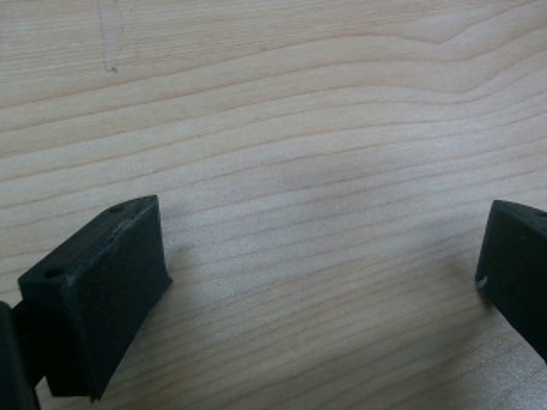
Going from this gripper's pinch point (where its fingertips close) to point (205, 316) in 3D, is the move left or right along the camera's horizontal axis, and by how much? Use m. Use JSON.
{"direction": "left", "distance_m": 0.031}

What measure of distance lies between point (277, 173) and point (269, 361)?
0.053 metres

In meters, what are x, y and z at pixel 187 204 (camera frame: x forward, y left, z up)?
(0.109, 0.025, 0.000)

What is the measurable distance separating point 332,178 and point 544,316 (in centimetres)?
6.2

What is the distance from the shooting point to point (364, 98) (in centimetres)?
12.5

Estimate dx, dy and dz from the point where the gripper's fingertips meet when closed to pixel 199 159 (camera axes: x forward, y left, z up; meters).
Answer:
(0.003, 0.037, 0.022)

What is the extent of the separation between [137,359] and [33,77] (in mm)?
106

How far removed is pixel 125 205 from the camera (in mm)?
84

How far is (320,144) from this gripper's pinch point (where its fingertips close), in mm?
27

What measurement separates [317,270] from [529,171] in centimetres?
7.4

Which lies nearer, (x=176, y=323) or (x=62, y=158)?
(x=176, y=323)

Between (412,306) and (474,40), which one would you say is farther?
(474,40)

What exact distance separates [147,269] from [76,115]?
73 mm

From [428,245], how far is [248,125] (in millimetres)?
66

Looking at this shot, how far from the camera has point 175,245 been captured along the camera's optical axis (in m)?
0.104

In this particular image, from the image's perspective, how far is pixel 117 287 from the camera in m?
0.071

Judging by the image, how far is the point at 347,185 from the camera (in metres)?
0.110

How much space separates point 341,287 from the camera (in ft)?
0.318

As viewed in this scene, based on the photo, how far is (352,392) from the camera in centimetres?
8.6

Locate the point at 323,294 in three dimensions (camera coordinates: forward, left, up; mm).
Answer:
(96, -13, -23)

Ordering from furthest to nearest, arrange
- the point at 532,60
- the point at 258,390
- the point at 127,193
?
1. the point at 532,60
2. the point at 127,193
3. the point at 258,390

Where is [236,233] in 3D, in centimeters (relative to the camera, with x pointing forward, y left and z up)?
(10.5, 1.0, -0.8)

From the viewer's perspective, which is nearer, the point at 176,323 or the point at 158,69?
the point at 176,323

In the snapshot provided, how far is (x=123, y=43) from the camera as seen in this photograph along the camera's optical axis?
140 mm

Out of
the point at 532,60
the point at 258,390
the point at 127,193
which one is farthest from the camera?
the point at 532,60

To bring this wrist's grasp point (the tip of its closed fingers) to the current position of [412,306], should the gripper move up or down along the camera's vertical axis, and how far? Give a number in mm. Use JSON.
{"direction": "down", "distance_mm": 19}

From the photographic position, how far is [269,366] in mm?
89
